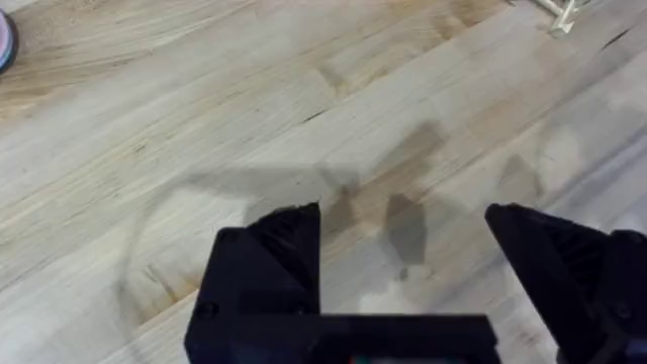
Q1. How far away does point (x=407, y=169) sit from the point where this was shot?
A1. about 40 cm

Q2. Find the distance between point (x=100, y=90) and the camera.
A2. about 36 cm

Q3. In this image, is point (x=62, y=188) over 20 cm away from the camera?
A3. yes

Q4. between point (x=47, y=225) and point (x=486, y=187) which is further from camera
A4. point (x=486, y=187)

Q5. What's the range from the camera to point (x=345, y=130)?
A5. about 40 cm

